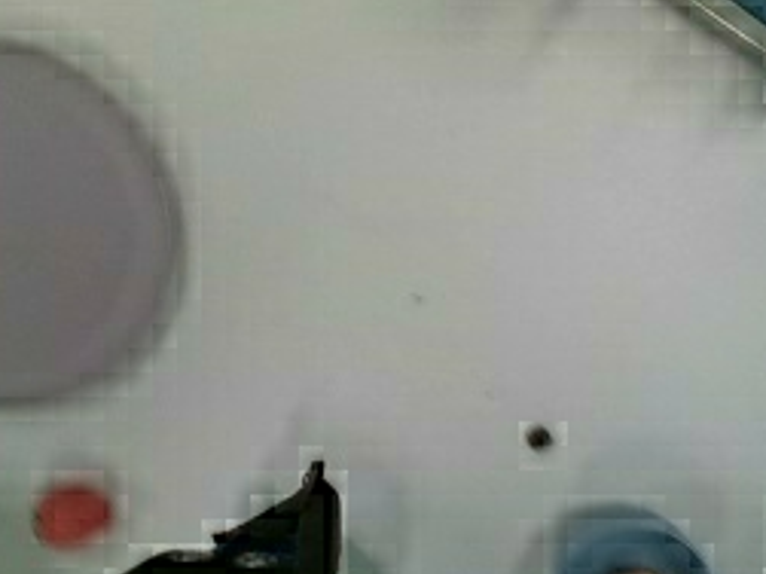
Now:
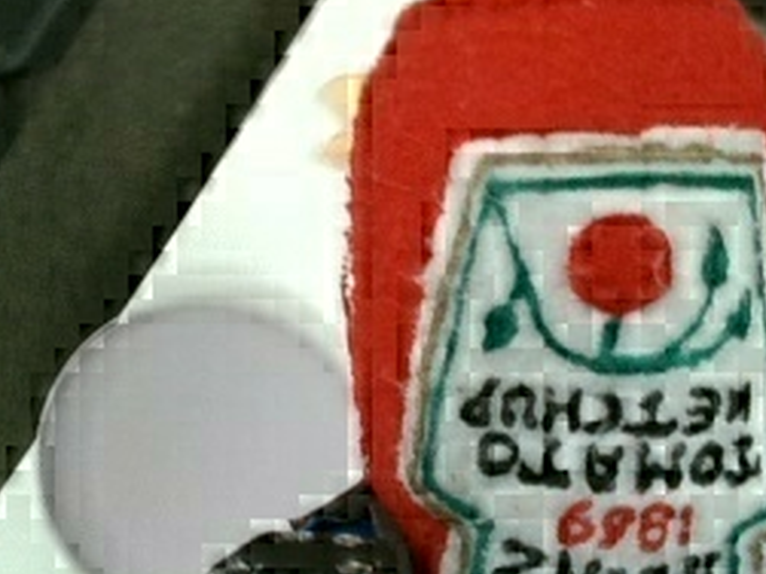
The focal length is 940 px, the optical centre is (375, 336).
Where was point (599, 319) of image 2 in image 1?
out of view
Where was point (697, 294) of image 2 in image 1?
out of view
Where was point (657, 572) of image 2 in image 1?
out of view
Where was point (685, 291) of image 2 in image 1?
out of view
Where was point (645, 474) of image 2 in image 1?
out of view
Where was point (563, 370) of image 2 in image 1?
out of view
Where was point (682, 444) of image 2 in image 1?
out of view
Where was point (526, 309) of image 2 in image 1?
out of view
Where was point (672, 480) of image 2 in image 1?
out of view
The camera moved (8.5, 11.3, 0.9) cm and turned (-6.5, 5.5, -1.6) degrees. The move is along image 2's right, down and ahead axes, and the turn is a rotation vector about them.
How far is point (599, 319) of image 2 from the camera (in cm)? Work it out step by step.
Match in image 1: out of view, so can't triangulate
Estimated depth ≈ 13.3 cm
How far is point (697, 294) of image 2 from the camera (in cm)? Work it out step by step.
Match in image 1: out of view, so can't triangulate
Estimated depth ≈ 13.4 cm
